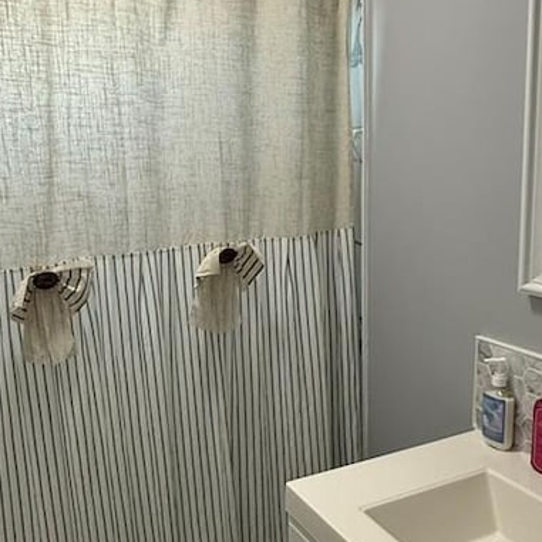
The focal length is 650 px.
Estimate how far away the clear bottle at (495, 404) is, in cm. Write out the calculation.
Edges: (497, 358), (497, 449)
Actual span ≈ 18.6 cm
Apparent span = 449 − 358 = 91 px
Distance from the camera = focal length × actual span ÷ apparent span = 650 × 18.6 ÷ 91 = 132.9 cm
